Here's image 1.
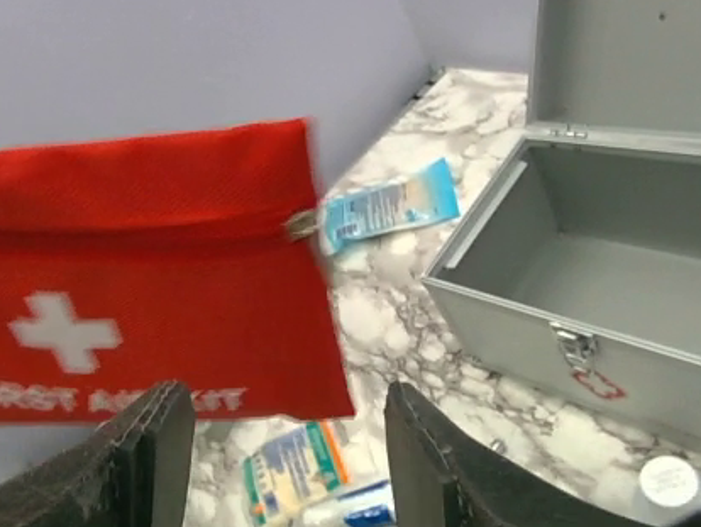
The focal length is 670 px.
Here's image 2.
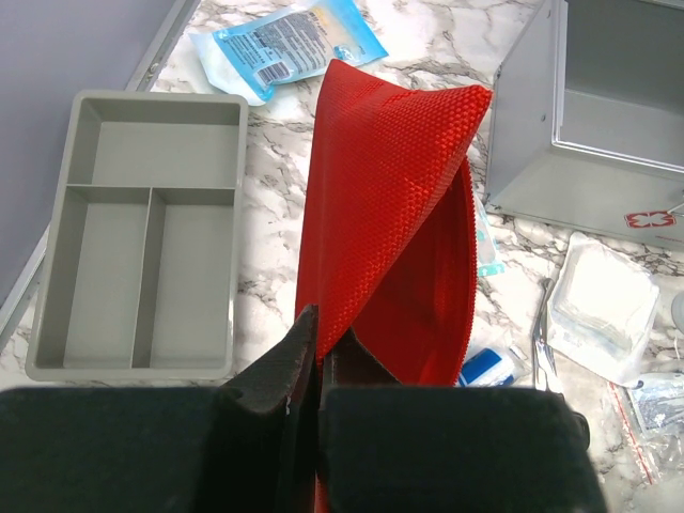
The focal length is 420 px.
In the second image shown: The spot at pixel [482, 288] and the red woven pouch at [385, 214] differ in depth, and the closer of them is the red woven pouch at [385, 214].
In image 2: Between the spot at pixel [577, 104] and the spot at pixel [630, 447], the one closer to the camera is the spot at pixel [630, 447].
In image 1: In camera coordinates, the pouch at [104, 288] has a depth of 0.207 meters.
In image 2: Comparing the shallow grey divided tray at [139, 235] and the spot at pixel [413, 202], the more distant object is the shallow grey divided tray at [139, 235].
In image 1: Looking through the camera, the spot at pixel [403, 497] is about 0.125 meters away.
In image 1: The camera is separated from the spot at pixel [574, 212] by 0.588 meters.
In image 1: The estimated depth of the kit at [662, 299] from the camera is 0.536 meters.
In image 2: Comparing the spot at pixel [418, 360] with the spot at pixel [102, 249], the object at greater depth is the spot at pixel [102, 249].
